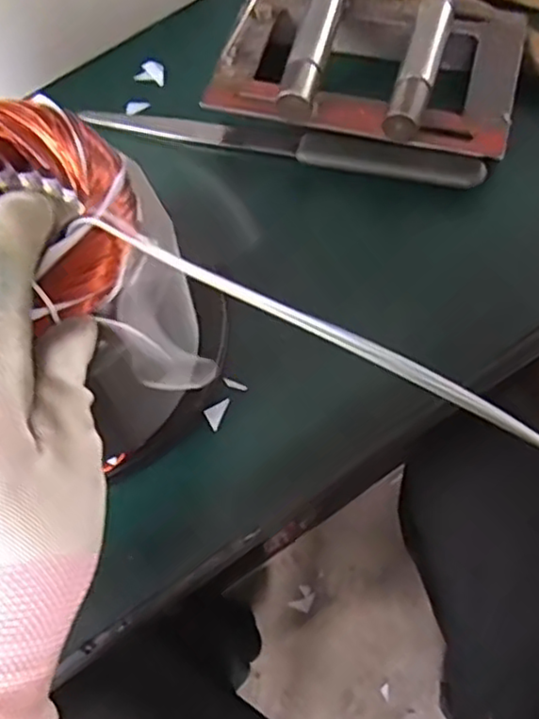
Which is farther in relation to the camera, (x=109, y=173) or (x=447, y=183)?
(x=447, y=183)

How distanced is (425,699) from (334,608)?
0.597 feet

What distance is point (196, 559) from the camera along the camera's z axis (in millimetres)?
345

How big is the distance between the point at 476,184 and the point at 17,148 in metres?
0.278

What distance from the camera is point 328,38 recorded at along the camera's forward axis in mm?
435

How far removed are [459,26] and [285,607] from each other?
2.730ft

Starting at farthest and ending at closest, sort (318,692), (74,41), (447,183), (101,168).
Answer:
1. (318,692)
2. (74,41)
3. (447,183)
4. (101,168)

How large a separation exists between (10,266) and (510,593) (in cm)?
43.4

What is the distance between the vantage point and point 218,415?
1.221 feet

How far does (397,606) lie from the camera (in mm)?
1005

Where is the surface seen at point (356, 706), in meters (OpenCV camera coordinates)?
(0.128, 0.508, 0.949)

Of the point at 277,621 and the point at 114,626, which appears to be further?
the point at 277,621

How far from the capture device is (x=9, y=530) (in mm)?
188

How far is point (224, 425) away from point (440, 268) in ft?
0.621

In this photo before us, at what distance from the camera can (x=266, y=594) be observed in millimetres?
1023

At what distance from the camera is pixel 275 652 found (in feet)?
3.228

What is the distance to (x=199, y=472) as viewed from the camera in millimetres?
356

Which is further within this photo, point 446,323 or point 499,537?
point 499,537

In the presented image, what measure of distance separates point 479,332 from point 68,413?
1.028 feet

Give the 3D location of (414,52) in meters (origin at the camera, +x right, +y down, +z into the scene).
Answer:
(0.091, -0.194, 0.428)

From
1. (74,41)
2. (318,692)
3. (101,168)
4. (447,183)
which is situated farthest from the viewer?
(318,692)

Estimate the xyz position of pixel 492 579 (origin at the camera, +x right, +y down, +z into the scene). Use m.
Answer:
(0.177, 0.175, 0.519)

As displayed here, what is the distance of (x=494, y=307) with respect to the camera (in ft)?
1.474
